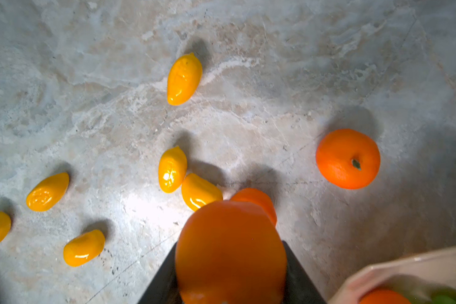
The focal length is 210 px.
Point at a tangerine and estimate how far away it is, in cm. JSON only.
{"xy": [230, 271], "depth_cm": 6.5}
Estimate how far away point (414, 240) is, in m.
0.178
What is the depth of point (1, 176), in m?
0.210
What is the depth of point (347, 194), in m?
0.178
